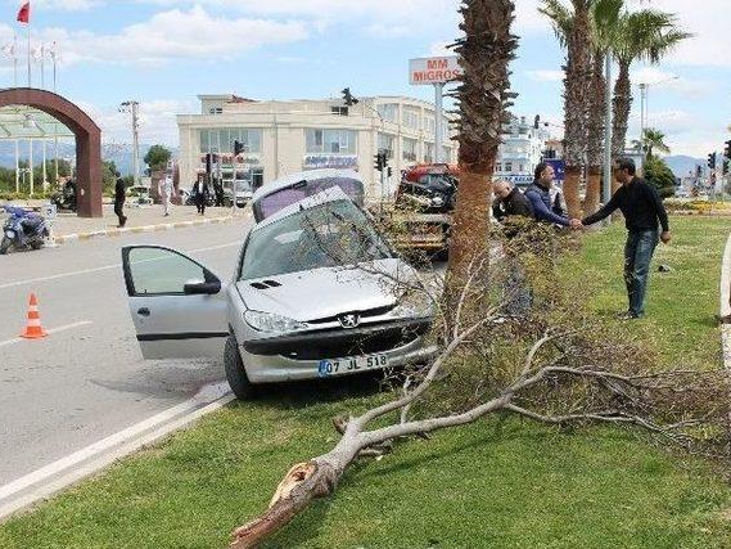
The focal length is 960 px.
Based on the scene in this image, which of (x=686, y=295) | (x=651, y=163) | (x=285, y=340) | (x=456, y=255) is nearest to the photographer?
(x=285, y=340)

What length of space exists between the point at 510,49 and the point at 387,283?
10.8 feet

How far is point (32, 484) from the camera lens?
5670 mm

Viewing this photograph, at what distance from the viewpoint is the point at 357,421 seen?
17.5ft

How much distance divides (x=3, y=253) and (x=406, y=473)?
1928 cm

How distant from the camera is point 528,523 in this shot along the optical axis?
4492 millimetres

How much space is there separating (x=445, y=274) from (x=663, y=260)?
1151cm

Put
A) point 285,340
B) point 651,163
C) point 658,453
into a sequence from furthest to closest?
point 651,163
point 285,340
point 658,453

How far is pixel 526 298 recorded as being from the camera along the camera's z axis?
6670mm

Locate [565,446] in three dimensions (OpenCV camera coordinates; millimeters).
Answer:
(1176, 1010, 5630)

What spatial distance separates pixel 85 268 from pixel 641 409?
14894 mm

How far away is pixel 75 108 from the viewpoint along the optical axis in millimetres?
33579

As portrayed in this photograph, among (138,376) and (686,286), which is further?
(686,286)

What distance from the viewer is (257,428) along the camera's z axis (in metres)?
6.47

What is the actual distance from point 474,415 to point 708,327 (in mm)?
5093

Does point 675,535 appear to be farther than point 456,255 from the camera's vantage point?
No

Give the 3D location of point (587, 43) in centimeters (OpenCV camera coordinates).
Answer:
(579, -603, 2498)

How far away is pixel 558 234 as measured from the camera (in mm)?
7865

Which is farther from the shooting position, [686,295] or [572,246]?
[686,295]

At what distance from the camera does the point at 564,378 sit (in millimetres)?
6007

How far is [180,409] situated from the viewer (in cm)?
748

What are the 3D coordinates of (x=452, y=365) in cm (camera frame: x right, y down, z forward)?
(58, 61, 639)

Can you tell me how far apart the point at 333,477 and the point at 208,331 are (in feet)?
11.6
